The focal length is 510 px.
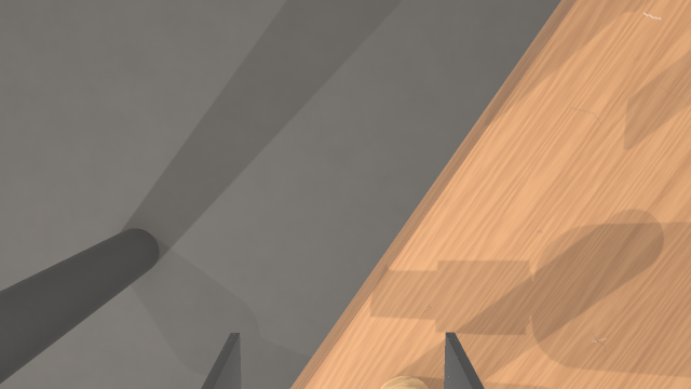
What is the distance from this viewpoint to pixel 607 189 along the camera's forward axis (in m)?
0.234

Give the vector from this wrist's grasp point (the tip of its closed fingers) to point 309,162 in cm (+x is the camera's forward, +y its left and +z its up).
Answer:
(79.8, 6.8, 11.6)

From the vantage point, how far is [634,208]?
23.5 centimetres

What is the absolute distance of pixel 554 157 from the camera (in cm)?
23.2

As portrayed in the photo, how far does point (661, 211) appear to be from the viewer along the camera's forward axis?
0.236m

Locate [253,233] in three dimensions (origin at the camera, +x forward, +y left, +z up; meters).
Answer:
(0.981, 0.179, -0.076)

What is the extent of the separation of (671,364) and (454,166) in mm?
143

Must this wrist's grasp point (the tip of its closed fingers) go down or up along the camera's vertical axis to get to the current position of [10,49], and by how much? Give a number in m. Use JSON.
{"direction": "up", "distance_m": 0.321}

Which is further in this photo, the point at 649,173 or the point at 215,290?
the point at 215,290

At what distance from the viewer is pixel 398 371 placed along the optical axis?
244 millimetres

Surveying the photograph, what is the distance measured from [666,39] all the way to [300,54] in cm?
77.2

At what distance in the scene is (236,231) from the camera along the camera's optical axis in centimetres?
98.0

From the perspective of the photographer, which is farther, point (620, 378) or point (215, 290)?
point (215, 290)

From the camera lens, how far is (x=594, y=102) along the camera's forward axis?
0.229m

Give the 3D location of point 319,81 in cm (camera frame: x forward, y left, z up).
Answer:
(94.6, 4.9, 21.1)

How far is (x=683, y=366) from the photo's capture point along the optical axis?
0.246 metres

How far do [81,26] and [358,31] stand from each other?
507 millimetres

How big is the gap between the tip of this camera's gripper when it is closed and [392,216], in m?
0.820

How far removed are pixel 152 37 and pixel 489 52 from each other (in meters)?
0.623

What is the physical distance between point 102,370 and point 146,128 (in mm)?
492

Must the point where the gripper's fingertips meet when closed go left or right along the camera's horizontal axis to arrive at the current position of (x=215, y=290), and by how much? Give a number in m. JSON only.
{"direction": "left", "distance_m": 0.254}

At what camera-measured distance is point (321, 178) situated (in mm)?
970

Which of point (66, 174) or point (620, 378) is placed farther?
point (66, 174)

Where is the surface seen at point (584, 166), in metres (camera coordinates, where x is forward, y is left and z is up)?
(0.233, -0.110, 0.013)

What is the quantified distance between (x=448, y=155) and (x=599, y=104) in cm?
74.5
